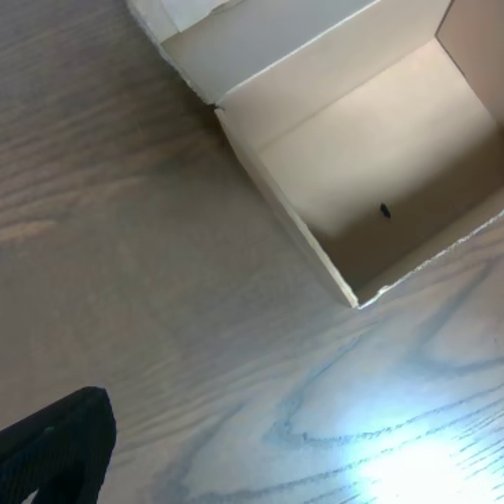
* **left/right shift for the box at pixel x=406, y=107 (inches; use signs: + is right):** 2.7
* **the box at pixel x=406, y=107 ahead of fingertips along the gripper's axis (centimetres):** 30.2
